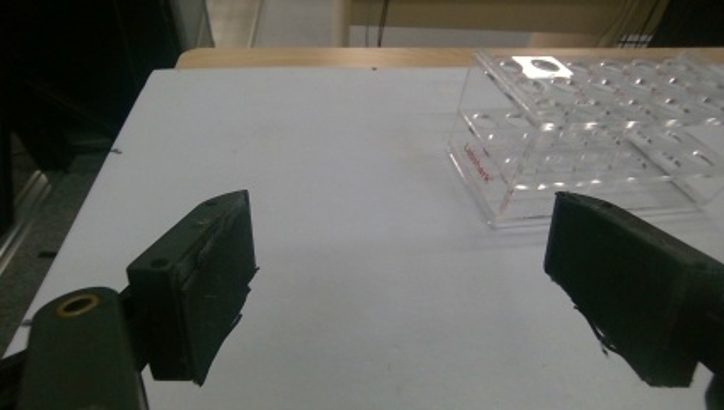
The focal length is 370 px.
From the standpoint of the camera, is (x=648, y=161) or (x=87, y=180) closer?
(x=648, y=161)

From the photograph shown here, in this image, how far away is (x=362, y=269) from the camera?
190 millimetres

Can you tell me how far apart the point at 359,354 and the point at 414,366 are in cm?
2.3

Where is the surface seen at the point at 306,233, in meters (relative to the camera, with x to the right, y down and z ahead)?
(-0.030, 0.016, 0.205)

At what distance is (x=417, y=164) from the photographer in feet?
0.843

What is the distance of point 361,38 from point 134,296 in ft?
5.268

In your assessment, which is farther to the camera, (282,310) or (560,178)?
(560,178)

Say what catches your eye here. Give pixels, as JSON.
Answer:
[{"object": "clear plastic tube rack", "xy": [598, 128]}]

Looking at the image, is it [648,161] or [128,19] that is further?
[128,19]

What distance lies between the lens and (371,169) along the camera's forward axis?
24.9 cm

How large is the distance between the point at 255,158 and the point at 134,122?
0.101 metres

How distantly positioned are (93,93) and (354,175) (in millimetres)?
1223

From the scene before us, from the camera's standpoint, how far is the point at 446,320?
0.172 metres

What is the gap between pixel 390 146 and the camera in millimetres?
271

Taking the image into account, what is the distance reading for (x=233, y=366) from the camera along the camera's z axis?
0.150 metres

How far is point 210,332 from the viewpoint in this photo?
2.88 inches

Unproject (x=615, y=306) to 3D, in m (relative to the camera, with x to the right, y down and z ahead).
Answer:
(0.054, 0.022, 0.078)

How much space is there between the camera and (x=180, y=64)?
38.6cm
